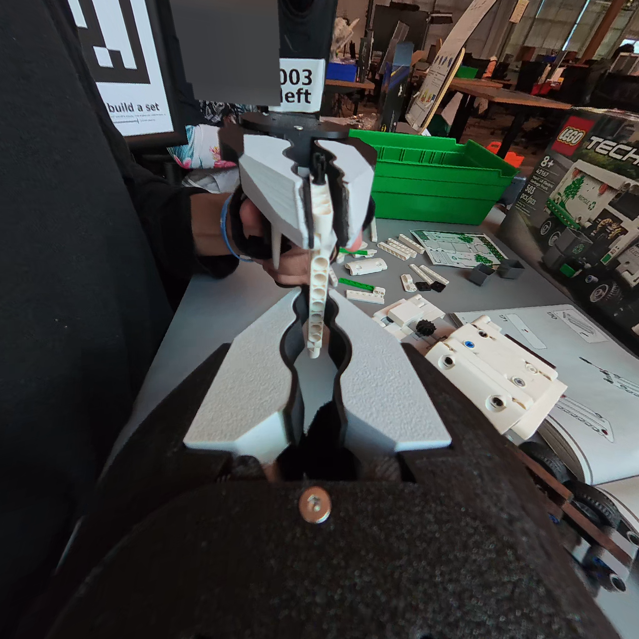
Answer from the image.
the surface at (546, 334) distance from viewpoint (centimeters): 31.8
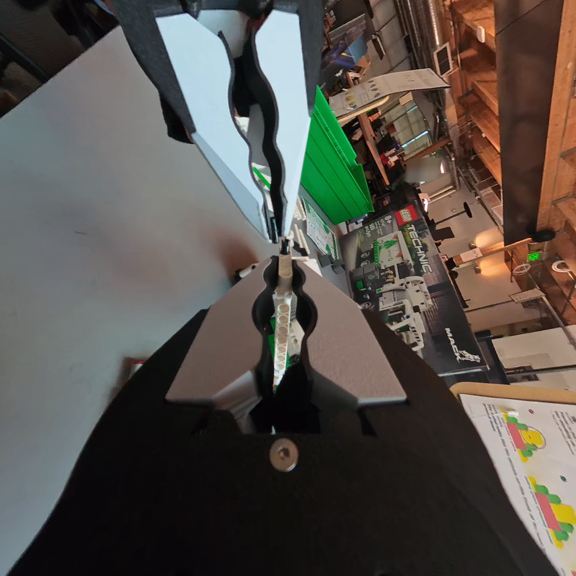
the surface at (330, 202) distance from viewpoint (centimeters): 58.0
